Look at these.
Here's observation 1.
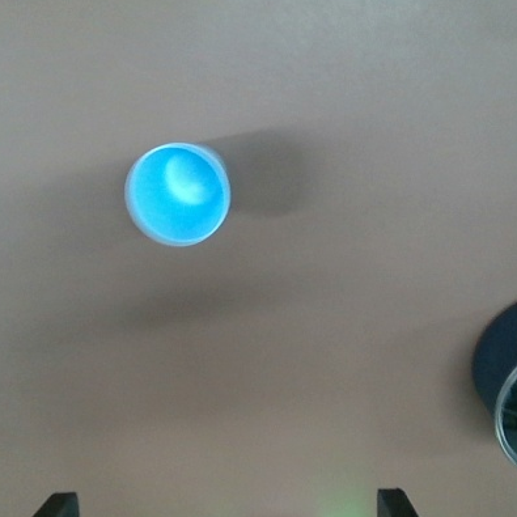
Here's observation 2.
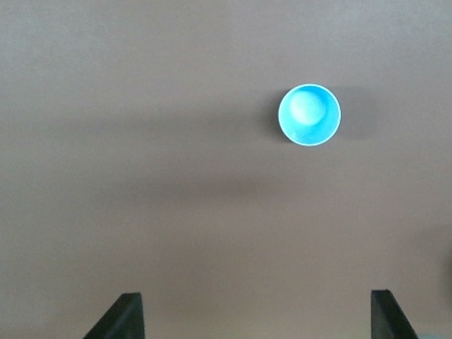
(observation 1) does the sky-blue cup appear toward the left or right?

Left.

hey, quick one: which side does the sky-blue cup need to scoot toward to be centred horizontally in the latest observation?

Left.

